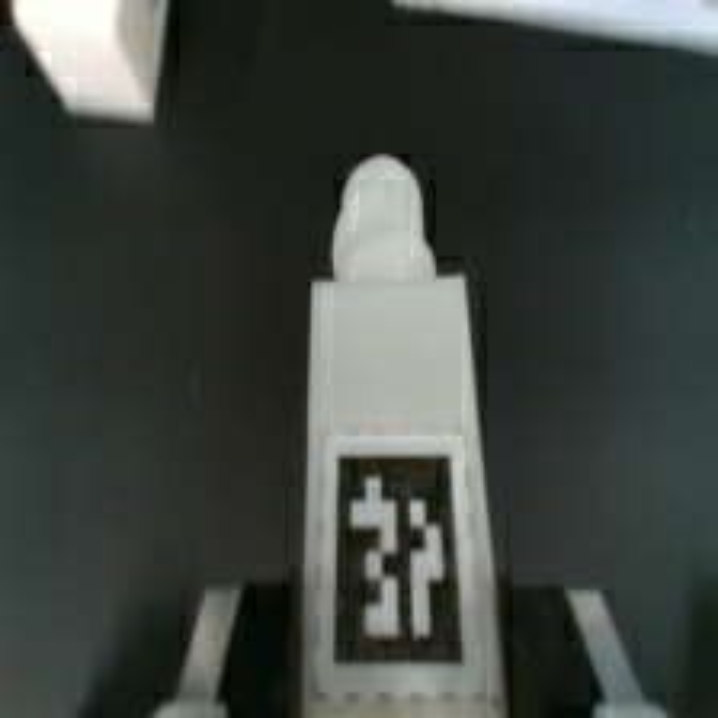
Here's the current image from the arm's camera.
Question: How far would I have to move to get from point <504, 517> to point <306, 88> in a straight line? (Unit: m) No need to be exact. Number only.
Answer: 0.11

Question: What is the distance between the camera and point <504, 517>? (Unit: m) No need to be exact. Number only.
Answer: 0.16

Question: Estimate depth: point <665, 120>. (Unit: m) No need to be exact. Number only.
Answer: 0.18

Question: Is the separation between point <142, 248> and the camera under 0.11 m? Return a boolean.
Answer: False

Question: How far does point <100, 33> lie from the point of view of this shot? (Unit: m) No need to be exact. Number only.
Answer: 0.16

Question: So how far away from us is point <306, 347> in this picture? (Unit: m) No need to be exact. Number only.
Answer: 0.17

